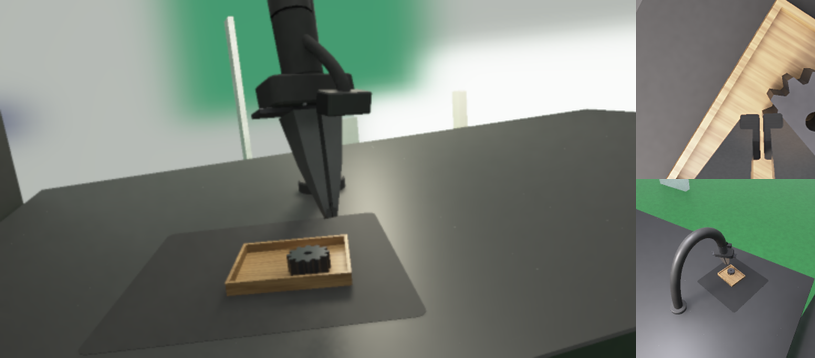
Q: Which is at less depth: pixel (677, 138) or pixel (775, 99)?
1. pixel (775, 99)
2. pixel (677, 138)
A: 1
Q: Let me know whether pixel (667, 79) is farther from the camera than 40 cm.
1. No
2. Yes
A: 1
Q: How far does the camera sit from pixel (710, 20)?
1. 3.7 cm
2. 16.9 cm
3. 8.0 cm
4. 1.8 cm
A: 2
